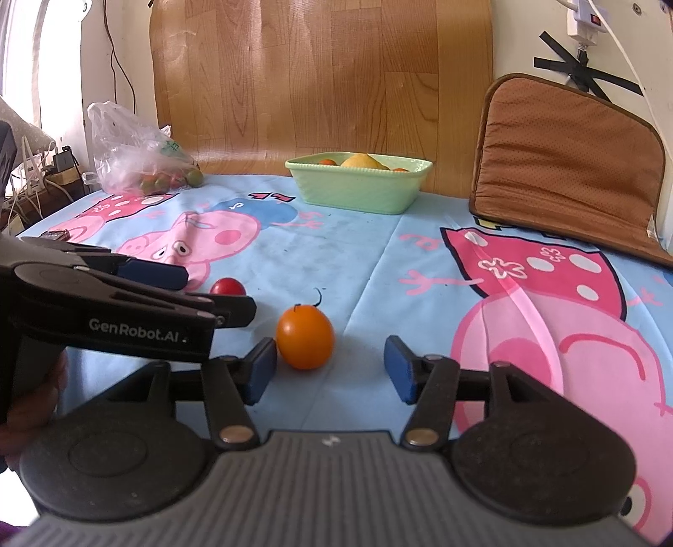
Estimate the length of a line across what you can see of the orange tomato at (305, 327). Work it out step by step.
Physical size ≈ 3.3 cm
Endpoints: (305, 304), (305, 370)
Apparent size = 370 − 304 = 66 px
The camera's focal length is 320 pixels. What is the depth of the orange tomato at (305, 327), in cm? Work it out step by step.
Distance = focal length × physical size ÷ apparent size = 320 × 3.3 ÷ 66 = 16.0 cm
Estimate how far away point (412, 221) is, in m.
0.329
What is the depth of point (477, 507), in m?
0.037
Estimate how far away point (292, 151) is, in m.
0.578
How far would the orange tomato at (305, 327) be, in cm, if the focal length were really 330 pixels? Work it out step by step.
Distance = focal length × physical size ÷ apparent size = 330 × 3.3 ÷ 66 = 16.5 cm
